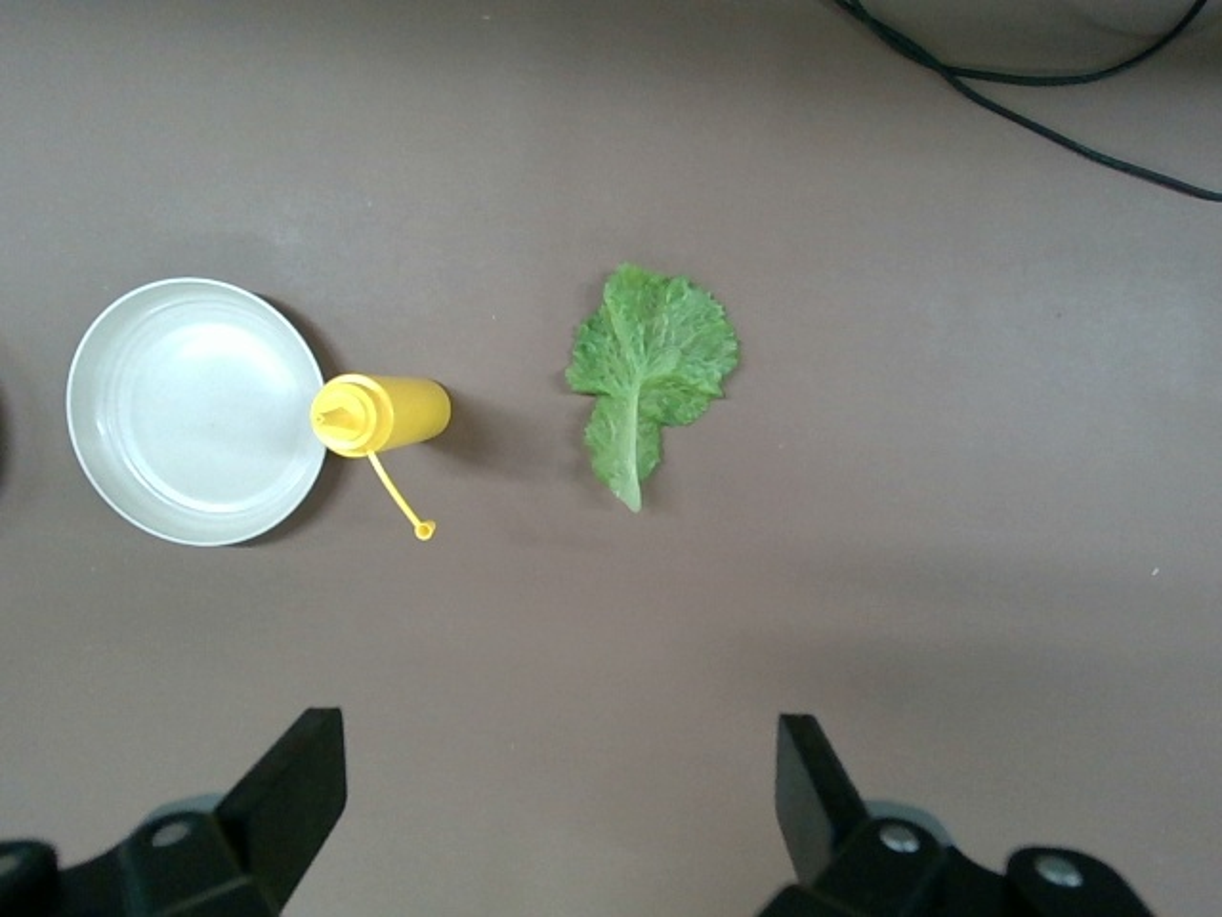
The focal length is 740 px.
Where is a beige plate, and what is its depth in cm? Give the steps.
Position in the image: (189, 411)
Edge pixels: (195, 279), (195, 545)
Size in the image = 545 − 279 = 266 px
Real size ≈ 19.8 cm
Distance from the camera = focal length × real size / size in the image = 740 × 19.8 / 266 = 55.1 cm
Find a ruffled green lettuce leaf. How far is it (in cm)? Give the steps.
Position in the image: (650, 363)
Edge pixels: (587, 445), (700, 287)
Size in the image = √((700 − 587)² + (445 − 287)²) = 194 px
Real size ≈ 14.2 cm
Distance from the camera = focal length × real size / size in the image = 740 × 14.2 / 194 = 54.2 cm
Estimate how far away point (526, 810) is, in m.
0.60
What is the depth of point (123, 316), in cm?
54.1
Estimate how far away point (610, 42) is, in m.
0.53
